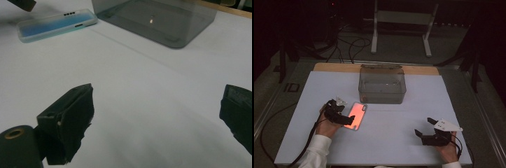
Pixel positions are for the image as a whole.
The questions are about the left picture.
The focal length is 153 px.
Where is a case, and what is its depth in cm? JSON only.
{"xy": [58, 23], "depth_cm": 31.7}
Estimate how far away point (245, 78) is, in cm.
20.7
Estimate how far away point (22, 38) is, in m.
0.276
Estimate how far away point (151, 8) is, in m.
0.231
